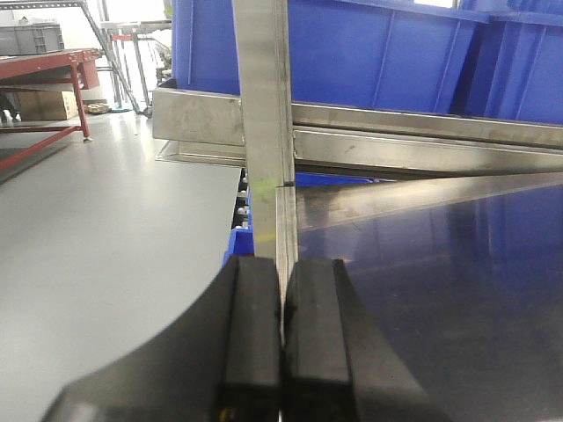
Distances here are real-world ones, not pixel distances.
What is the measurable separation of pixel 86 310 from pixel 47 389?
32.9cm

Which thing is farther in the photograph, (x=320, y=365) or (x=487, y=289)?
(x=487, y=289)

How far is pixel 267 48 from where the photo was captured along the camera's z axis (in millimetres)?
510

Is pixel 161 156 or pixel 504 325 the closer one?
pixel 504 325

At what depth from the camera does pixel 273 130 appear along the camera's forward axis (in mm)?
549

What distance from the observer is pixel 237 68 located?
0.636m

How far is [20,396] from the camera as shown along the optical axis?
112.6cm

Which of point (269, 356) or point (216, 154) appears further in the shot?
point (216, 154)

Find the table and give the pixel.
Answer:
(413, 281)

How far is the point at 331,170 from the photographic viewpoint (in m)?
0.587

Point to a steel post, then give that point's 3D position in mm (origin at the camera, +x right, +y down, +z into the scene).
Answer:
[262, 115], at (-11, -94, 541)

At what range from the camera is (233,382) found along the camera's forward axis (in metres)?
0.071

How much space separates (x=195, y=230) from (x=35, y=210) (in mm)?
927

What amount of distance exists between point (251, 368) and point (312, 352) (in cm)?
1.2

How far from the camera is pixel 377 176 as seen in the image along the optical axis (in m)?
0.592

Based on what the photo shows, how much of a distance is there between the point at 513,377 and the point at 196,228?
178.0 cm

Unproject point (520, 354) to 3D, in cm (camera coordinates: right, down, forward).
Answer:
(15.8, 10.4, 28.1)

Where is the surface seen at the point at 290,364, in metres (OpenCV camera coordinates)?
(0.003, 0.031, 0.078)

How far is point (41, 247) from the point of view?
187.6cm
